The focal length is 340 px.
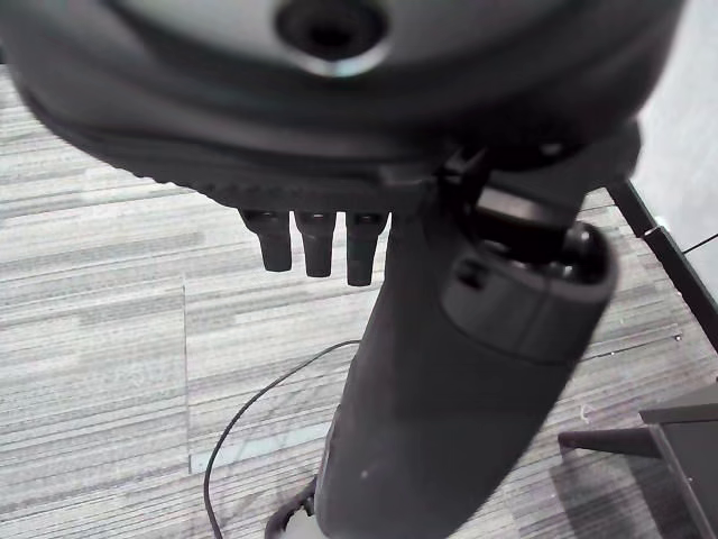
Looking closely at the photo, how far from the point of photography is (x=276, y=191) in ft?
0.237

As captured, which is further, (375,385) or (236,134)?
(375,385)

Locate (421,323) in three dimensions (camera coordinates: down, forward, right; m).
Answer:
(0.008, 0.068, 0.012)

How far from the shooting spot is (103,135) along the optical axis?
0.053 meters

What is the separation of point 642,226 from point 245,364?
1.008 m

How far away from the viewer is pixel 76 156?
30.11 inches

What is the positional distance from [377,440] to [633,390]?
85.4 cm

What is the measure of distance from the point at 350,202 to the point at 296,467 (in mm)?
606

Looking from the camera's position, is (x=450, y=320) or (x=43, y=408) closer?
(x=450, y=320)

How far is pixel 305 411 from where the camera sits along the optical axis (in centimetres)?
60.9

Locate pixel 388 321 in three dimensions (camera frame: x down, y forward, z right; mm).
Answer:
(9, 79, 7)

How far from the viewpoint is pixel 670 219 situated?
0.808 metres

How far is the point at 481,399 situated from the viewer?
68 mm

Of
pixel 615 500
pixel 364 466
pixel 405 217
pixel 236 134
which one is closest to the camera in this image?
pixel 236 134

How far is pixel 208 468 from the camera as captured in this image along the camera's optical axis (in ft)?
1.774

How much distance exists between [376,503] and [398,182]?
93mm

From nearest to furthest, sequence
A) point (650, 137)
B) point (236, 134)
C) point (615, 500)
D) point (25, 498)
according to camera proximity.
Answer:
point (236, 134) < point (25, 498) < point (615, 500) < point (650, 137)

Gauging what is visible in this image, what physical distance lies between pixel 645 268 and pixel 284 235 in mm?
1015

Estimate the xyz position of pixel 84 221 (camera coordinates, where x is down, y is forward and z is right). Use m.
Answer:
(-0.127, 0.704, -0.573)

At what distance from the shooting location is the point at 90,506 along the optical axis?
1.636 ft

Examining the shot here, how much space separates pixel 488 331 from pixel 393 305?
0.93 inches

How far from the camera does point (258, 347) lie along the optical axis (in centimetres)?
63.9

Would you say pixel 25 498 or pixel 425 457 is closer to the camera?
pixel 425 457
